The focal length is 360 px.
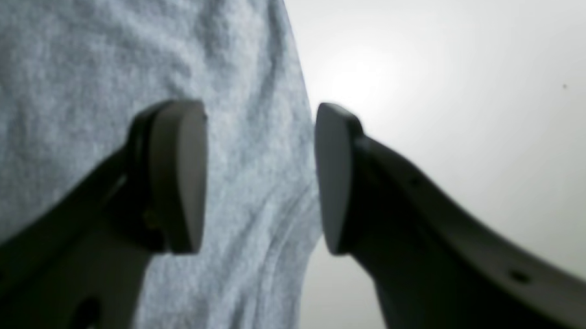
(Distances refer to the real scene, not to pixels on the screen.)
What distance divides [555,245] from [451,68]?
0.612ft

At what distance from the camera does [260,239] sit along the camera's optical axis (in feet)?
0.743

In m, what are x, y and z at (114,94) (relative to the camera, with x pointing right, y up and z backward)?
(-0.103, 0.040, -0.195)

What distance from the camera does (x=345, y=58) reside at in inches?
10.42

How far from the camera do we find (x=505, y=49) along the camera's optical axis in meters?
0.330

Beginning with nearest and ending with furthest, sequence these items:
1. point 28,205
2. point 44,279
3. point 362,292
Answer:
point 44,279
point 28,205
point 362,292

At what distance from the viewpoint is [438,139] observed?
295mm

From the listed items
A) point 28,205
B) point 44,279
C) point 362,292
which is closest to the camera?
point 44,279

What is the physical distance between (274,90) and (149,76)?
0.081 m

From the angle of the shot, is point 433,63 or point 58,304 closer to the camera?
point 58,304

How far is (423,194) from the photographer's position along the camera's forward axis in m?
0.076

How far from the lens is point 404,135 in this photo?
281 mm

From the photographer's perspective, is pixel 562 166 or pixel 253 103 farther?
pixel 562 166

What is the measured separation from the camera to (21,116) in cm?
17.5

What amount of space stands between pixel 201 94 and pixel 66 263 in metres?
0.170

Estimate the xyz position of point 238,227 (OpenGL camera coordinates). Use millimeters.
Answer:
(-35, -39, -220)

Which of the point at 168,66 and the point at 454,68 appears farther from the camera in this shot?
the point at 454,68

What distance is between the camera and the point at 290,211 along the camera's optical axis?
23.7 centimetres

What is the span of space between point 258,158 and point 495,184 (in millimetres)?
213

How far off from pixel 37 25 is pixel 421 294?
0.222 m

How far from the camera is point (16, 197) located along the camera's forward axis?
0.172 meters

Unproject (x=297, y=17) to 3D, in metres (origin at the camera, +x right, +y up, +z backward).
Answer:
(0.003, 0.105, -0.251)

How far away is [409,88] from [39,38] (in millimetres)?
253
